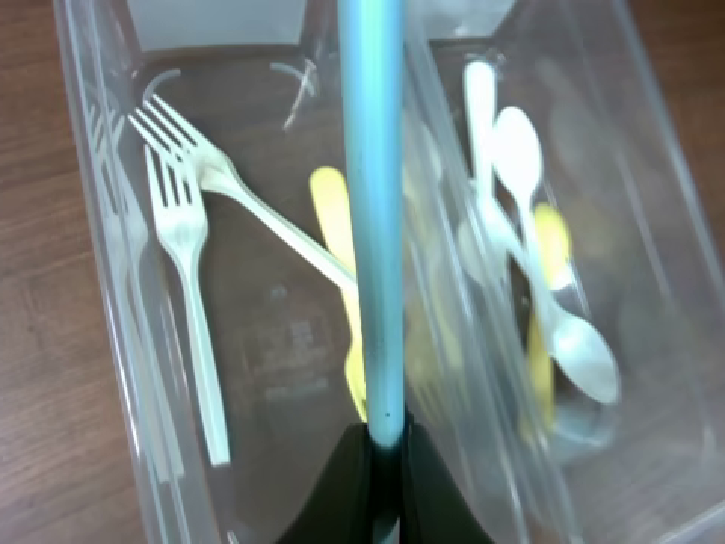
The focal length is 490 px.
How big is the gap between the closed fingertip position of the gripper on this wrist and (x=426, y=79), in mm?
188

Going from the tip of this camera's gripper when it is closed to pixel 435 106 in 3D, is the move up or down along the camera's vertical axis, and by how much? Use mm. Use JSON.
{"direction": "up", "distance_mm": 113}

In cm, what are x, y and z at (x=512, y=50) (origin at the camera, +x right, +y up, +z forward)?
(11.4, 16.7, 36.3)

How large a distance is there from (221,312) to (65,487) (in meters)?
0.110

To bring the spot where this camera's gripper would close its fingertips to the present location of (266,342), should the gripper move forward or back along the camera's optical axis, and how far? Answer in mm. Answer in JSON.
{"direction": "forward", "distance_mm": 184}

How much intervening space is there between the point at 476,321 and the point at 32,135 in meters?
0.267

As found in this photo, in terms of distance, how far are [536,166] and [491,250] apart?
0.088 metres

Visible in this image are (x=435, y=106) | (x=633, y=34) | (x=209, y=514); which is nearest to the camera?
(x=435, y=106)

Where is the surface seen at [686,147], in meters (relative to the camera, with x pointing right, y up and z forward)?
(0.268, 0.103, 0.388)

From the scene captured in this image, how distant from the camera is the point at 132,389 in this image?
0.849 ft

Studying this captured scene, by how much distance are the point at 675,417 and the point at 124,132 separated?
1.331 feet

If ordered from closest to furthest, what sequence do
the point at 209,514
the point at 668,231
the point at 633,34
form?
the point at 209,514 < the point at 668,231 < the point at 633,34

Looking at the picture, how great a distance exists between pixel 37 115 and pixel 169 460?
19.8 centimetres

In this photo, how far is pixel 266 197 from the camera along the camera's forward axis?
0.294m

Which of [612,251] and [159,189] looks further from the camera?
[612,251]

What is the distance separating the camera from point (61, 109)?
277mm

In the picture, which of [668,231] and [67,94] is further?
[668,231]

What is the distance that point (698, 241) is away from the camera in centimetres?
37.2

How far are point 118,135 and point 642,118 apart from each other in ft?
1.247

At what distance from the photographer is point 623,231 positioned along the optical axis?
355mm

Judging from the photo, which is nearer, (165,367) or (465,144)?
(165,367)

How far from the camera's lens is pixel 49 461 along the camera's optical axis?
0.244 m

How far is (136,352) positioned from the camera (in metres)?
0.263

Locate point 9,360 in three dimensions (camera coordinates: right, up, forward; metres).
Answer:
(-0.173, -0.044, 0.249)

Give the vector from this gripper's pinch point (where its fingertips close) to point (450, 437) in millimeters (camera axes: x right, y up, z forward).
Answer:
(49, -66, 198)

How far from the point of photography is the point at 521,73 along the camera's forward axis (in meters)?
0.360

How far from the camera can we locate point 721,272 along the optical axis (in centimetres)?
37.2
